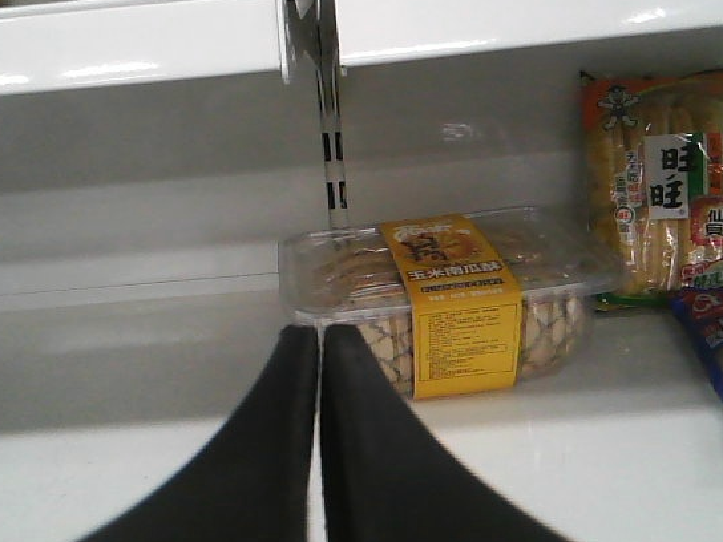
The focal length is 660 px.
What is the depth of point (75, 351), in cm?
59.8
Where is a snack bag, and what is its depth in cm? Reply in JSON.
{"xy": [659, 195], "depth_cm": 55.7}
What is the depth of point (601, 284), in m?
0.453
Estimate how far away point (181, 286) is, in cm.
67.8
